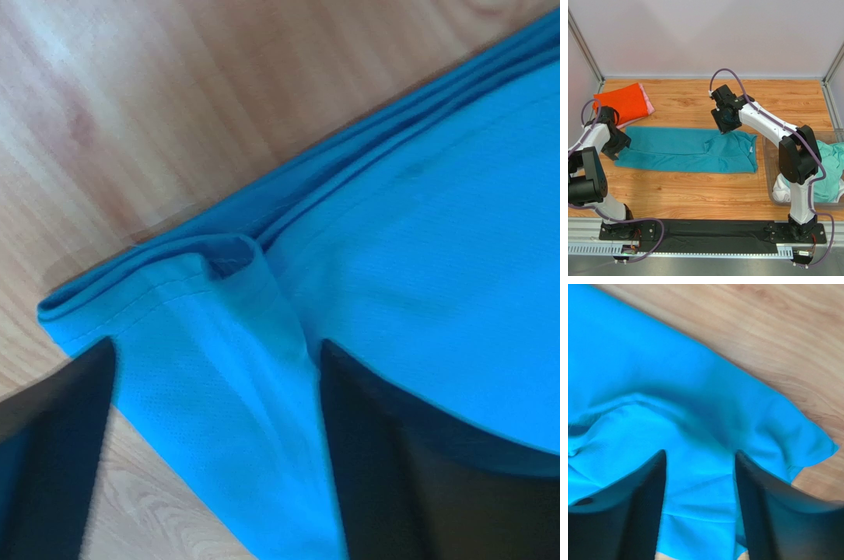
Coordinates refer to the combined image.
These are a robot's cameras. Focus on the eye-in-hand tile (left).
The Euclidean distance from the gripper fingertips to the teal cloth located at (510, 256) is 108 mm.
